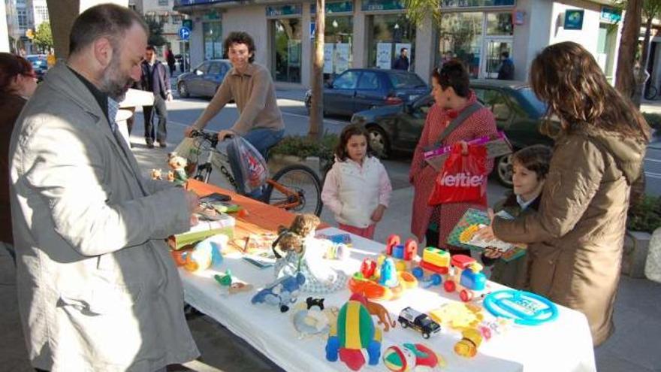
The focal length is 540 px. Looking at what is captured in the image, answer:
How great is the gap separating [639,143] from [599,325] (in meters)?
0.82

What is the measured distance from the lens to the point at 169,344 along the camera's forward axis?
191 centimetres

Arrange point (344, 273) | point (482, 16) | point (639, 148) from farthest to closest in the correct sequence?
point (482, 16) → point (344, 273) → point (639, 148)

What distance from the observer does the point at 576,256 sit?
224cm

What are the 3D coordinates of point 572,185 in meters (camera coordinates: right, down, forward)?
(0.93, 0.00, 2.07)

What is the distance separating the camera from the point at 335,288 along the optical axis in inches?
91.1

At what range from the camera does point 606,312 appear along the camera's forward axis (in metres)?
2.39

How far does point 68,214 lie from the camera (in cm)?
151

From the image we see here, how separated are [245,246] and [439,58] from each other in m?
19.6

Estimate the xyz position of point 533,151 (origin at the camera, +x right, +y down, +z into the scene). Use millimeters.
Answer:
(1009, -172, 2678)

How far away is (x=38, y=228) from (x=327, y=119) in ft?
44.5

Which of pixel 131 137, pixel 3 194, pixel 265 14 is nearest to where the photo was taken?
pixel 3 194

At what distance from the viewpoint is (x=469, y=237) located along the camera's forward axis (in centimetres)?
263

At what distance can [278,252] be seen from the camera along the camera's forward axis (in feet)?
8.00

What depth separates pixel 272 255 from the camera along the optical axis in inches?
108

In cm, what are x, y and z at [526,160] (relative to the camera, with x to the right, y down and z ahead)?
(96, -12, 263)

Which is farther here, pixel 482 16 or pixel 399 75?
pixel 482 16

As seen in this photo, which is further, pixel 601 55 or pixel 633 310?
pixel 601 55

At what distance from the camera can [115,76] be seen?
172 cm

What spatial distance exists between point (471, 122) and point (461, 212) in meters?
0.58

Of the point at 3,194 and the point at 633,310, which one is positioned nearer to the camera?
the point at 3,194

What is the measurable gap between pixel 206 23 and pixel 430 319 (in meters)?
31.9

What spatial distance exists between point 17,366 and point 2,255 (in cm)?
208
